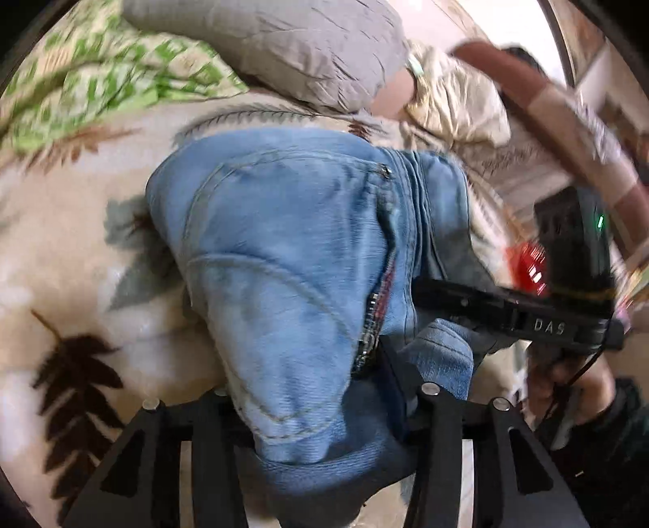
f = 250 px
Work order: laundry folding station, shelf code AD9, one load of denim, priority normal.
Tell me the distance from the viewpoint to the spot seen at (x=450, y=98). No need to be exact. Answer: About 50 cm.
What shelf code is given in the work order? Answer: AD9
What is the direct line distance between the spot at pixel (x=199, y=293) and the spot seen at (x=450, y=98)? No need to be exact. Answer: About 79 cm.
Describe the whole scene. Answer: A piece of blue denim clothing lies folded on leaf-patterned bedding, with black gripper jaws around its lower part. A grey pillow and a green and white patterned fabric item are at the top. On the right, a hand is near another black device with a small light.
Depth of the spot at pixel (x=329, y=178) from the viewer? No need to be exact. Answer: About 10 cm.
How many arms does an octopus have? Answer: Eight arms
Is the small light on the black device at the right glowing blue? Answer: No, the small light is glowing green.
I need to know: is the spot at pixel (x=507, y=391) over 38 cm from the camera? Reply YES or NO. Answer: NO.
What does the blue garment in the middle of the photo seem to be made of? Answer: It seems to be made of denim.
